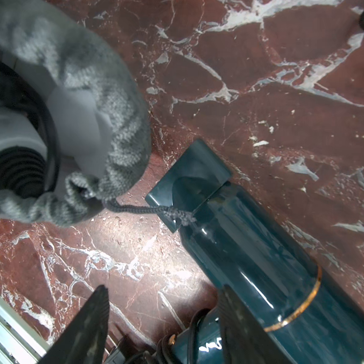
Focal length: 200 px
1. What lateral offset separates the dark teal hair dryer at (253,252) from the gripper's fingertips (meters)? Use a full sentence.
Measured sideways from the fingers, the position of the dark teal hair dryer at (253,252) is 0.059 m right.
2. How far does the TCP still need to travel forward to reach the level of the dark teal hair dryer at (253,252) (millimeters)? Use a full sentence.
Measured along the approach axis, the fingertips are short of the dark teal hair dryer at (253,252) by 37 mm.
